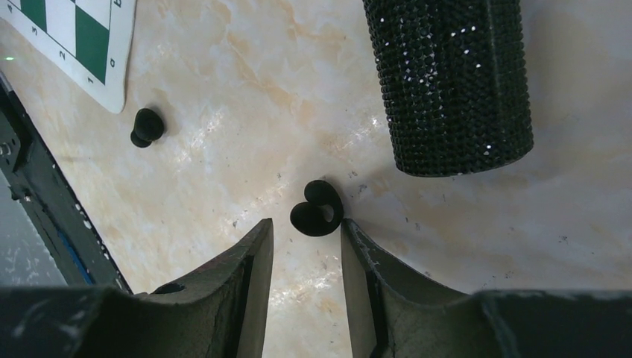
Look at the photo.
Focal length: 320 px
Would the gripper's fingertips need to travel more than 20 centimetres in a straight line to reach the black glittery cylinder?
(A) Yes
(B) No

(B) No

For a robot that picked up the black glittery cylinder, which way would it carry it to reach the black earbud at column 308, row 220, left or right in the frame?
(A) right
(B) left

(B) left

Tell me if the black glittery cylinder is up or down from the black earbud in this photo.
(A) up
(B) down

(A) up

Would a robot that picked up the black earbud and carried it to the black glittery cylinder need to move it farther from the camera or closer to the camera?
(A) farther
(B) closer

(B) closer

